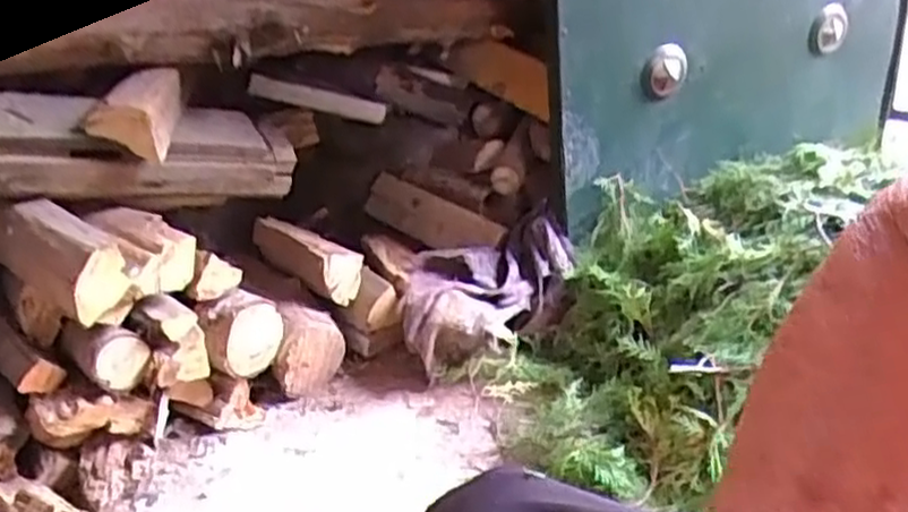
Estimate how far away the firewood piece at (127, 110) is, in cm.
105.0
